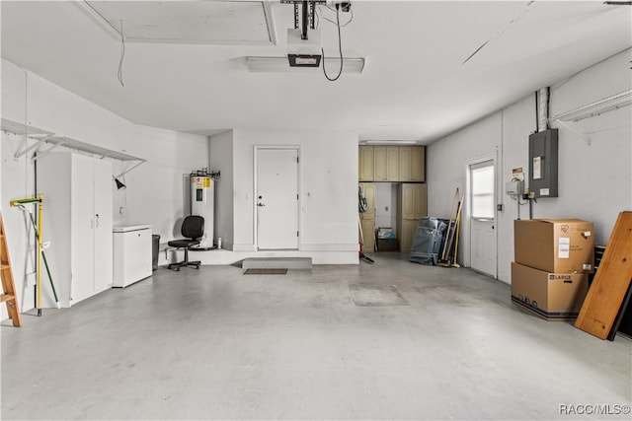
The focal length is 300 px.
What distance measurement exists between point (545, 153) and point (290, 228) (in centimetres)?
438

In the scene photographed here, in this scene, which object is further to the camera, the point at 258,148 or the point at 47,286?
the point at 258,148

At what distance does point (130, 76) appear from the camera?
3.46 m

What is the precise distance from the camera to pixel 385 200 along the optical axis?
27.3 ft

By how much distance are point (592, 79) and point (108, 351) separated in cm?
547

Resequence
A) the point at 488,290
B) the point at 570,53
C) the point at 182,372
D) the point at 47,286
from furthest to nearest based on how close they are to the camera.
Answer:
the point at 488,290 → the point at 47,286 → the point at 570,53 → the point at 182,372

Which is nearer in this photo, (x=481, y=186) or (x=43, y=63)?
(x=43, y=63)

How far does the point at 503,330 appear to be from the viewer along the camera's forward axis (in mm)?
2891

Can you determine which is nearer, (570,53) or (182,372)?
(182,372)

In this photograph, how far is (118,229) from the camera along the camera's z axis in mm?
4434

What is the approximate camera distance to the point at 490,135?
16.5ft

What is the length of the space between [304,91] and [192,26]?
182 cm

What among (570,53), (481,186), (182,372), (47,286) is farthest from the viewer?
(481,186)

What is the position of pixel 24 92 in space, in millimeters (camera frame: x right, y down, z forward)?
(-3249, -1319, 3299)

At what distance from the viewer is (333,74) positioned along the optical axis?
3400 mm

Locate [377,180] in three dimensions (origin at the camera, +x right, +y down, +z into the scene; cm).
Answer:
(160, -77, 766)

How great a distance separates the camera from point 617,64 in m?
2.96

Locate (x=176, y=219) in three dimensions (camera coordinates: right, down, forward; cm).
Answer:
(-297, 19, 630)

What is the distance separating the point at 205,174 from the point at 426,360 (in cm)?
553

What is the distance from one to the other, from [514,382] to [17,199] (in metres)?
5.04

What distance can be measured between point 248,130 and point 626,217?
226 inches

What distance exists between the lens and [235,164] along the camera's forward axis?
6.11 m

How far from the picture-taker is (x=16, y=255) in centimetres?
328
